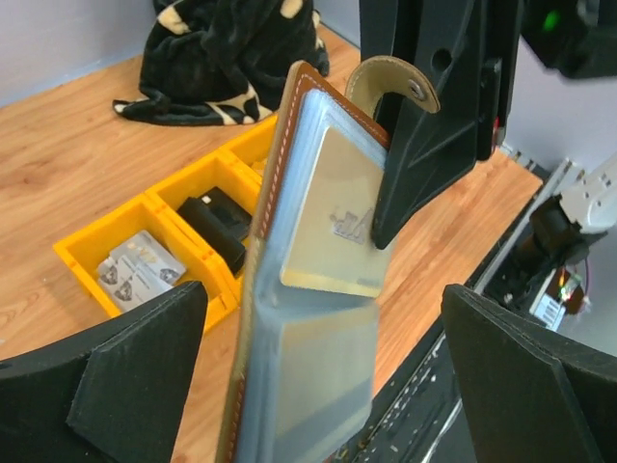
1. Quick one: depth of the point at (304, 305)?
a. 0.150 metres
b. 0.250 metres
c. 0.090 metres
a
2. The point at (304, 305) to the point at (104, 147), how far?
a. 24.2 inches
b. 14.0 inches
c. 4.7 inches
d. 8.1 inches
a
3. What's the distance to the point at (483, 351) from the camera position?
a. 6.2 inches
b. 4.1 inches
b
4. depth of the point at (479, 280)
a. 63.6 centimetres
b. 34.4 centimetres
a
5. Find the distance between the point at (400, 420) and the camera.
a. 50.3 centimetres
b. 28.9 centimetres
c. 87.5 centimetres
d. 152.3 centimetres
a
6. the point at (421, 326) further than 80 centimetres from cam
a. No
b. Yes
a
